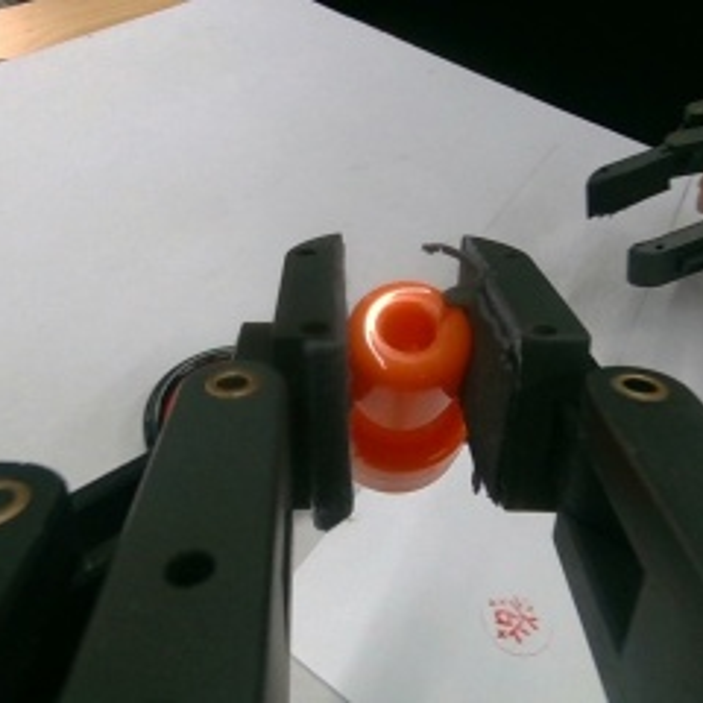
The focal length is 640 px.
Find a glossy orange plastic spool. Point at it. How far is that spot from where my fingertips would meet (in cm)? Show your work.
Where the fingertips would meet: at (385, 324), depth ≈ 10.8 cm
Glossy orange plastic spool: at (405, 329), depth ≈ 10.5 cm
Forward = object depth - fingertip depth = 10.5 - 10.8 = -0.3 cm
Right of the fingertips ≈ 0.3 cm
Down from the fingertips ≈ 0.1 cm
Straight-line distance = √(forward² + right² + down²) = √((-0.3)² + 0.3² + 0.1²) = 0.4 cm
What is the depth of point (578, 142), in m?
0.454
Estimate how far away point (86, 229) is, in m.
0.290
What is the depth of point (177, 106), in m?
0.376
